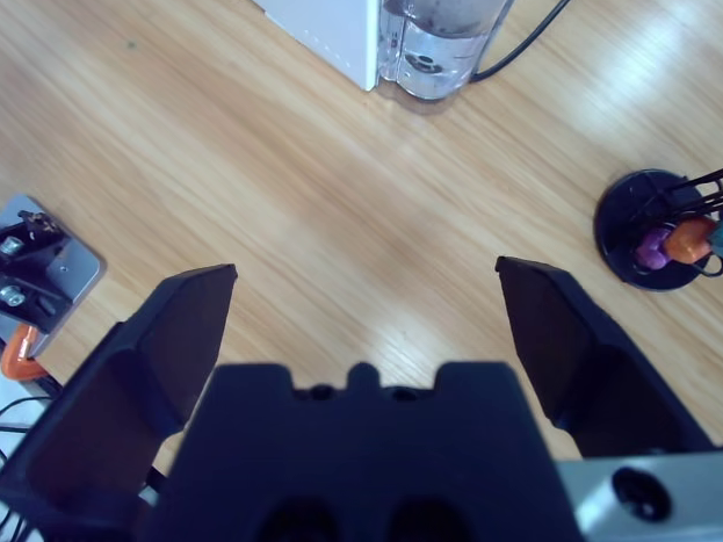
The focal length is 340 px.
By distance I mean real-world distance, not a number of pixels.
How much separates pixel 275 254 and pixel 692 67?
441 mm

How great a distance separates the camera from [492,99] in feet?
1.061

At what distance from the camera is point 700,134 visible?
0.318 m

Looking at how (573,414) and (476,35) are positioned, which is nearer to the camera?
(573,414)

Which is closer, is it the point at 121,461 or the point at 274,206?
the point at 121,461

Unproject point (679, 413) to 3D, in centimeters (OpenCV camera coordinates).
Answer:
(5.5, 2.4, 5.6)

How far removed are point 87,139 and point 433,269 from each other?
340mm

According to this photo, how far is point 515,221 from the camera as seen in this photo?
1.027 ft

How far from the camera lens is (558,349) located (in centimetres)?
8.4

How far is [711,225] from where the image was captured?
0.227 meters

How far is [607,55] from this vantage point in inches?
12.81

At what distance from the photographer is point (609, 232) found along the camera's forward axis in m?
0.303

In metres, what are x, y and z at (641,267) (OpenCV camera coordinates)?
(0.245, -0.003, 0.295)

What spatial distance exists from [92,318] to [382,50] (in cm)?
33.5

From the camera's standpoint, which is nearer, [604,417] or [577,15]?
[604,417]

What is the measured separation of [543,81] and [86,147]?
1.406 ft

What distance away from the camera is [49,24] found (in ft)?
1.103

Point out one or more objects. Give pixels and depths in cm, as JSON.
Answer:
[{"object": "capsule stand", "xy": [660, 230], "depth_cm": 26.7}]
